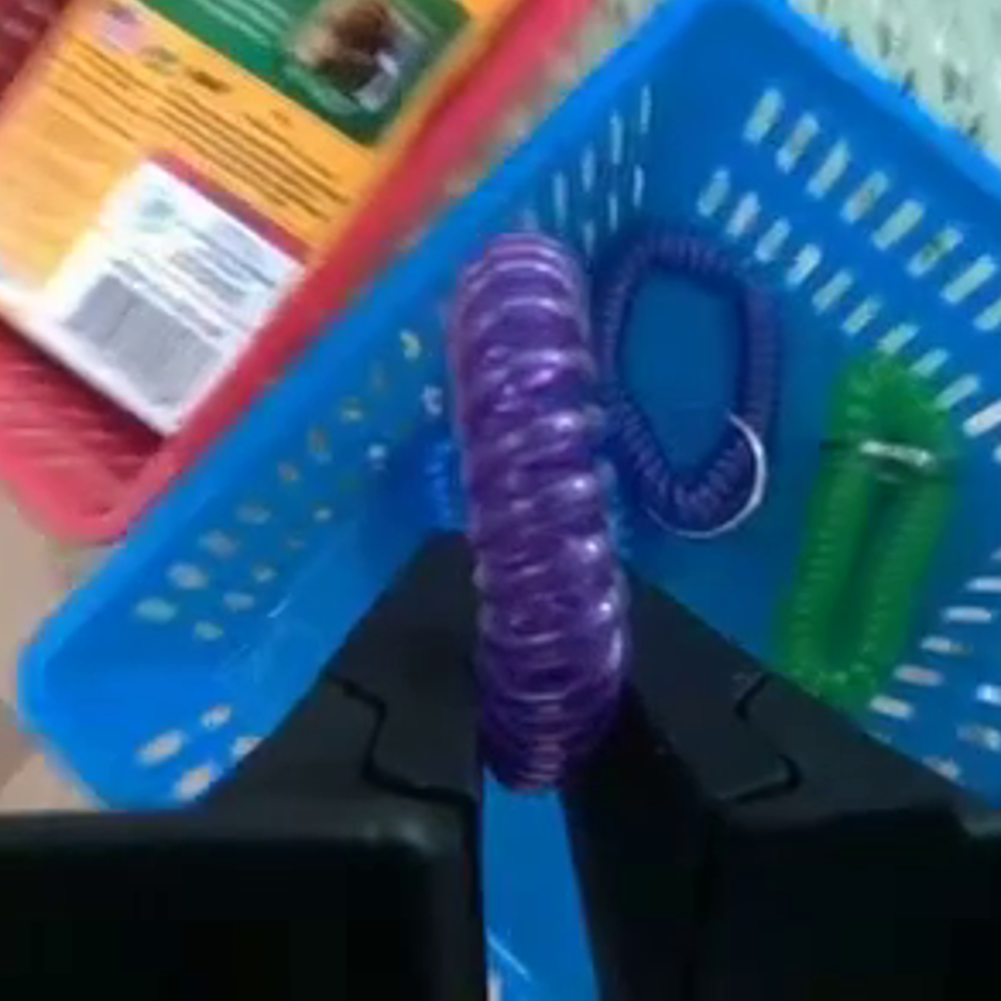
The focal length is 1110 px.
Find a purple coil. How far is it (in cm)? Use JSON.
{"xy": [519, 344], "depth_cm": 7.9}
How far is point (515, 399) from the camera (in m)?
0.078
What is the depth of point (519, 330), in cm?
8.0
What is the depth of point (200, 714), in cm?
17.3
